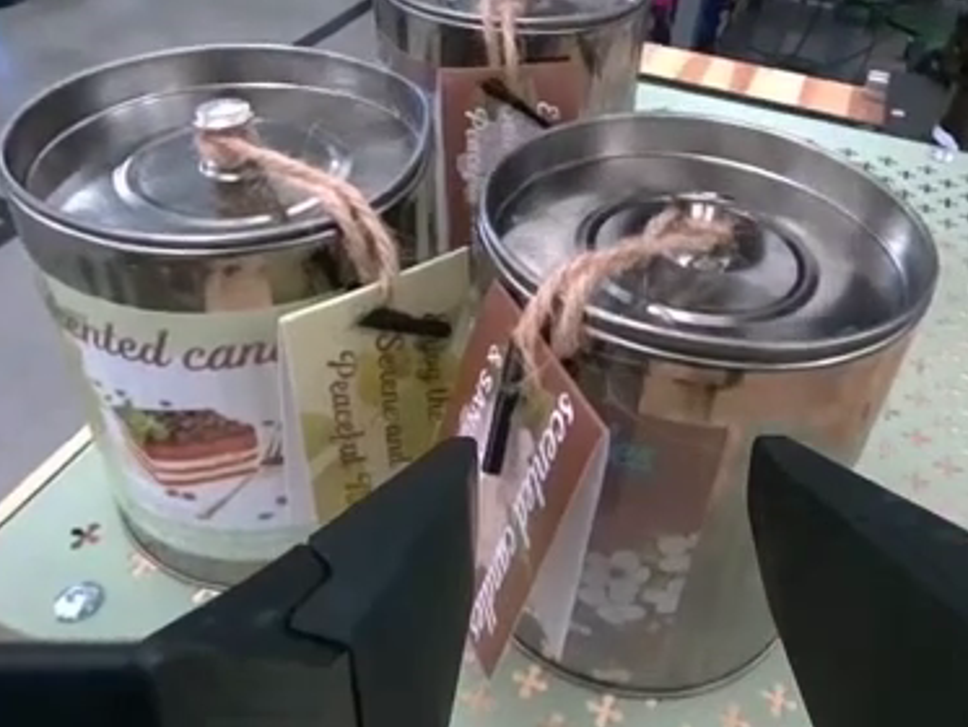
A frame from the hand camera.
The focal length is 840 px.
The Euclidean distance from the gripper fingertips to the tag at [372, 377] is 0.048 metres.
